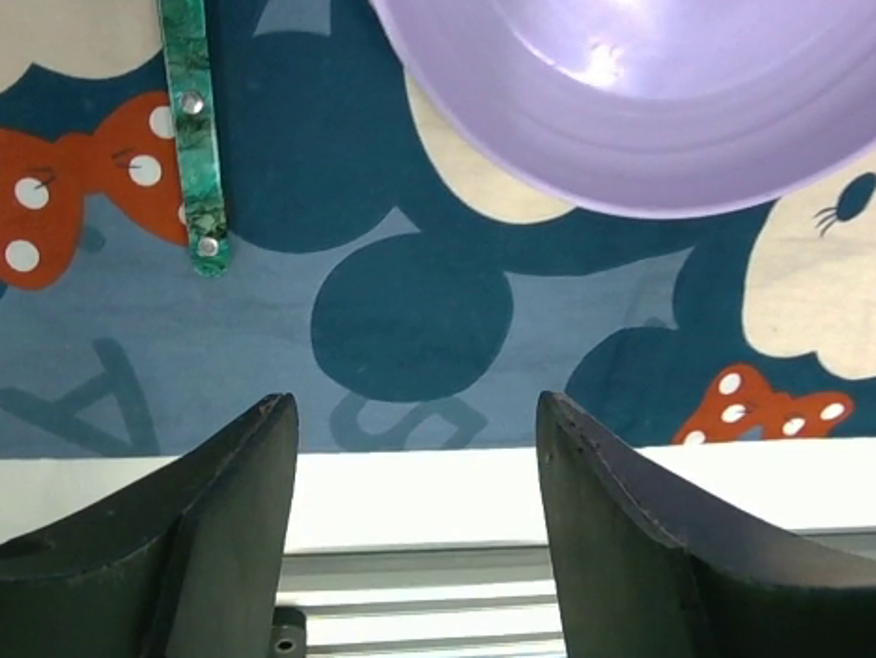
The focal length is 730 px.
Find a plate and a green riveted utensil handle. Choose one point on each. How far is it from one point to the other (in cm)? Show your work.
Plate: pixel (680, 36), depth ≈ 21.7 cm
Green riveted utensil handle: pixel (185, 73), depth ≈ 20.0 cm
Gap in the image plane ≈ 14.4 cm
Depth gap = 21.7 - 20.0 = 1.7 cm
Straight-line distance = √(gap in the image plane² + depth gap²) = √(14.4² + 1.7²) = 14.5 cm
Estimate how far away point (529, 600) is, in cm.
36.3
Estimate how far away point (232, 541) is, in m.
0.098
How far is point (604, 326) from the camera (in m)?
0.276
